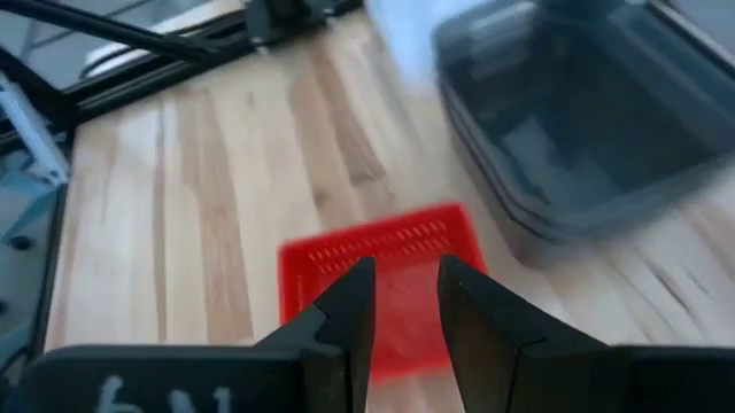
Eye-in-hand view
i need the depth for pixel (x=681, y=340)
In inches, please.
Looks like 10.9 in.

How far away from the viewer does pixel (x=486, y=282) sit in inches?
3.3 in, roughly.

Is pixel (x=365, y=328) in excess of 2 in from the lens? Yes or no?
yes

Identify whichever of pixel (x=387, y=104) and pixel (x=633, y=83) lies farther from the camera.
Pixel (x=387, y=104) is the farther one.

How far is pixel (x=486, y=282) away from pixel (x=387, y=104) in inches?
Straight line: 15.4 in.

